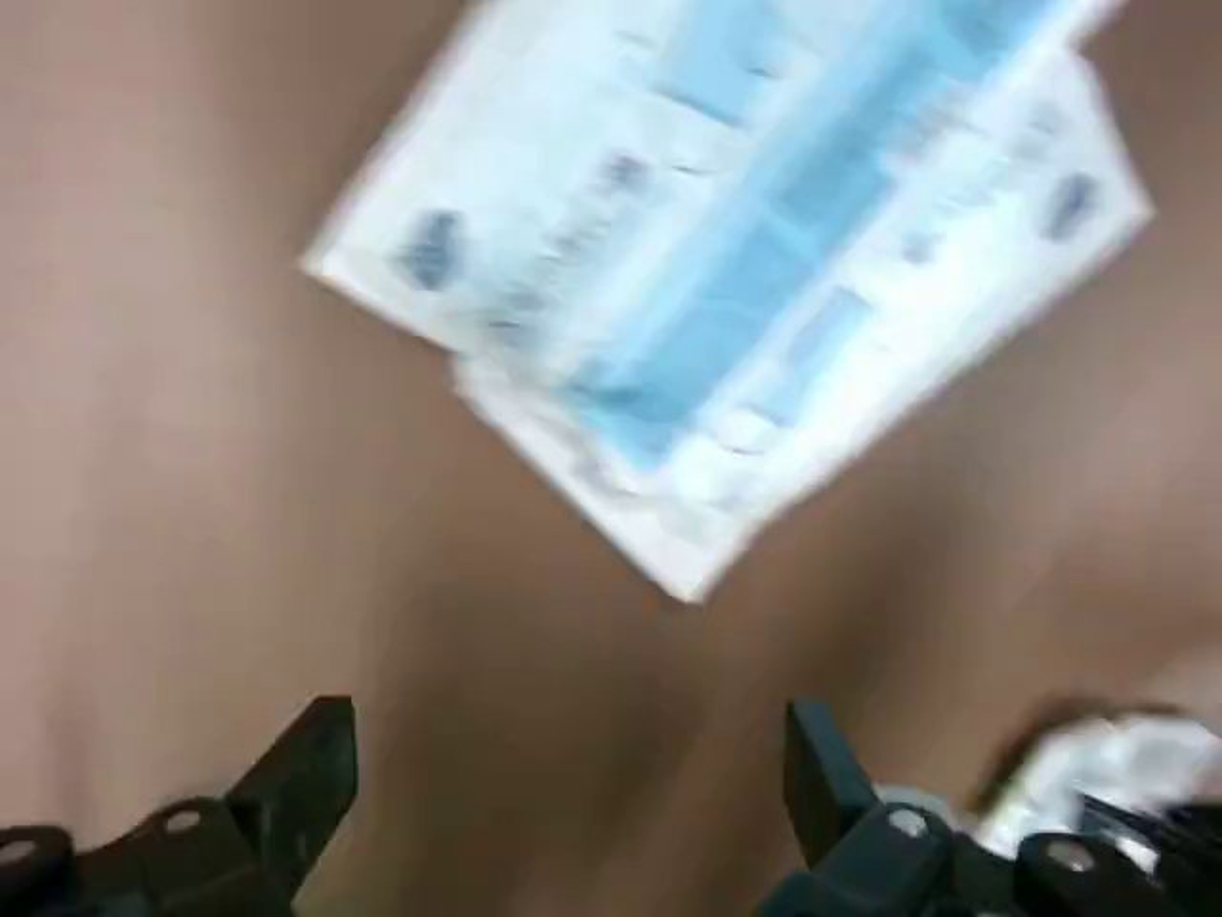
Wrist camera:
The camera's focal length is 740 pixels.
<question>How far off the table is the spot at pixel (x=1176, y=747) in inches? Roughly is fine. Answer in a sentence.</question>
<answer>Its height is 1 in.</answer>
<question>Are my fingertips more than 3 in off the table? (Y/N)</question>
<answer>Y</answer>
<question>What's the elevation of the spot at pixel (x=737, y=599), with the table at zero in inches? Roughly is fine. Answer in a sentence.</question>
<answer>It's 0 in up.</answer>
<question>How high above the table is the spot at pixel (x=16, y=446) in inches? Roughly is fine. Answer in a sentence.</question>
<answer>It's 0 in up.</answer>
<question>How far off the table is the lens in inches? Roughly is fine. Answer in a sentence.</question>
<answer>It's 10 in up.</answer>
